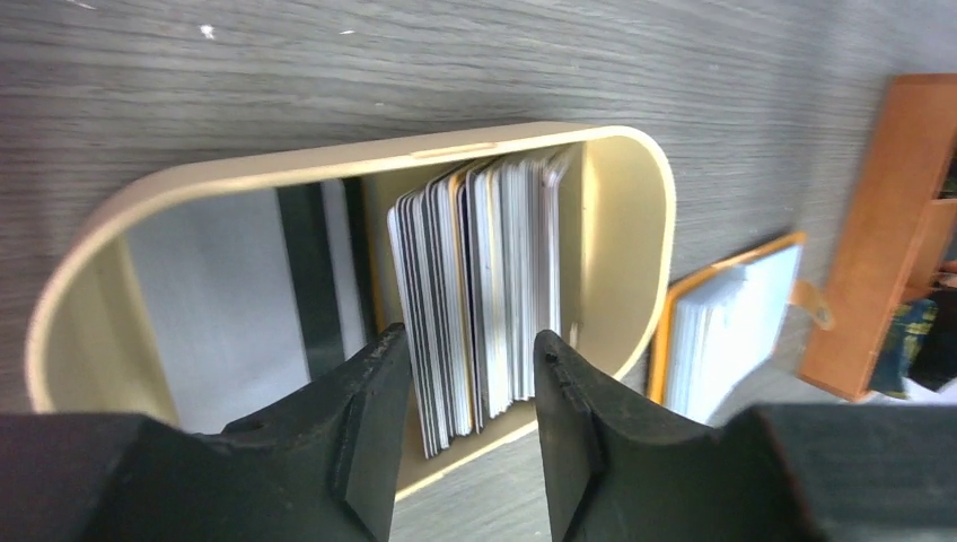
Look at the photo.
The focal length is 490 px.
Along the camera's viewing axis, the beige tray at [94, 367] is 120 mm out.
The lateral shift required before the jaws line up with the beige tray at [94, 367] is 93 mm to the left.
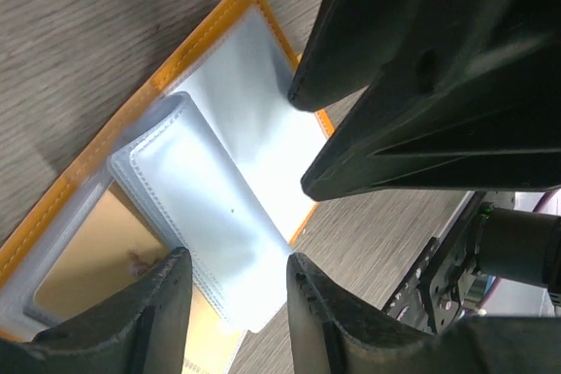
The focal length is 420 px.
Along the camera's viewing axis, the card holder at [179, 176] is 132 mm out.
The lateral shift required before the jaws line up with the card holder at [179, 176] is 18 mm to the left.
